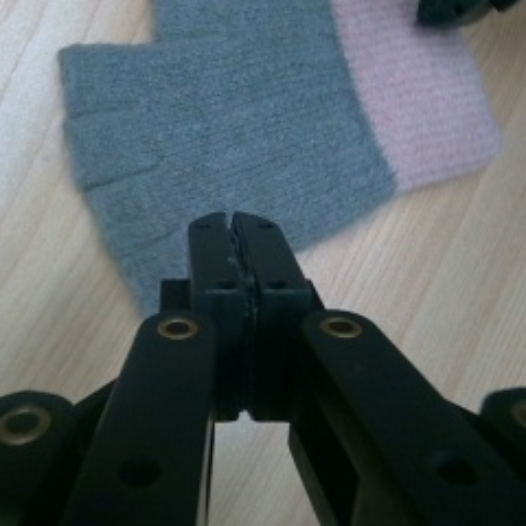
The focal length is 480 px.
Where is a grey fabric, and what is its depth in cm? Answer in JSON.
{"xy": [218, 123], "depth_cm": 16.5}
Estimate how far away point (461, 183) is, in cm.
18.4
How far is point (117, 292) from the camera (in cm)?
15.3
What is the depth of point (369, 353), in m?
0.070
